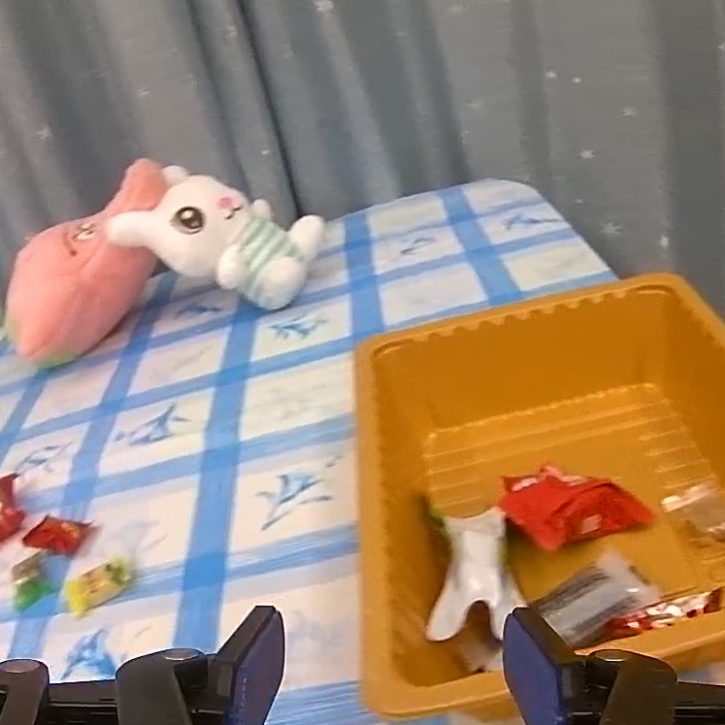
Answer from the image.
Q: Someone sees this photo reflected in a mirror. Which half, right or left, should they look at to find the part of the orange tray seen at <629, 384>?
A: left
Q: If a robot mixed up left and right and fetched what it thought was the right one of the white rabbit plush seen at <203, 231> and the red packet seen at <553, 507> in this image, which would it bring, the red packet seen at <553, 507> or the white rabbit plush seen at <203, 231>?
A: the white rabbit plush
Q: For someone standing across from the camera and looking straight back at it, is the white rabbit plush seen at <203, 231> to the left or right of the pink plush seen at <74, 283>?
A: left
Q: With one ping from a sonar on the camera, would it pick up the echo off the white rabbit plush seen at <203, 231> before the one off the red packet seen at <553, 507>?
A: no
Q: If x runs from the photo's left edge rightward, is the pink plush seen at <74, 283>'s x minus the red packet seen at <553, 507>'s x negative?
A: yes
